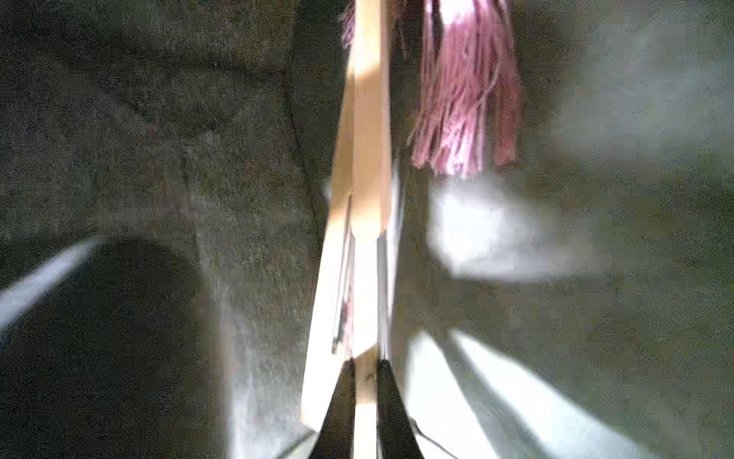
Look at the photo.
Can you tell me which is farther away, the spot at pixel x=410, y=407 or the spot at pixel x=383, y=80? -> The spot at pixel x=410, y=407
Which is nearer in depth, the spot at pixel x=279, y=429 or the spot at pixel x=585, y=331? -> The spot at pixel x=585, y=331
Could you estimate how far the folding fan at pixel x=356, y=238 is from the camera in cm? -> 7.8cm
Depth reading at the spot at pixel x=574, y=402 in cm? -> 6.7cm
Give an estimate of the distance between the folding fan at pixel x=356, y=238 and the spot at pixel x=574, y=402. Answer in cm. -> 7.0cm
